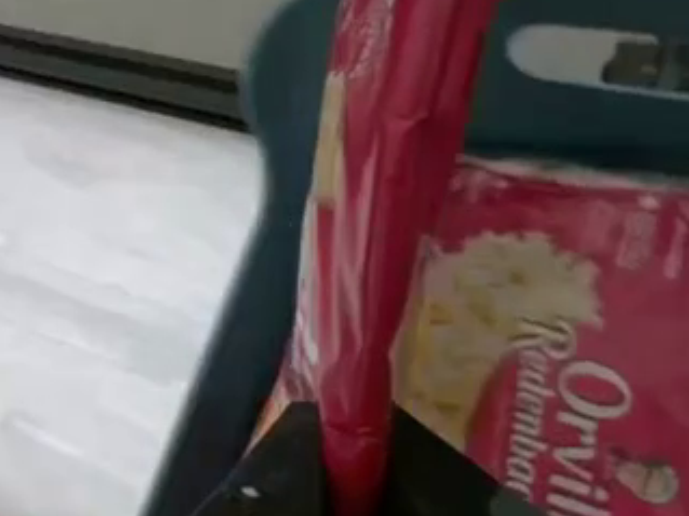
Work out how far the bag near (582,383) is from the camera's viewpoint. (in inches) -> 7.1 inches
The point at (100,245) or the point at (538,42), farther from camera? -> the point at (100,245)
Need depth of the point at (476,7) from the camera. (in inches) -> 3.1 inches
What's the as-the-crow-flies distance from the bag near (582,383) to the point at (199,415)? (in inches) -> 4.0 inches
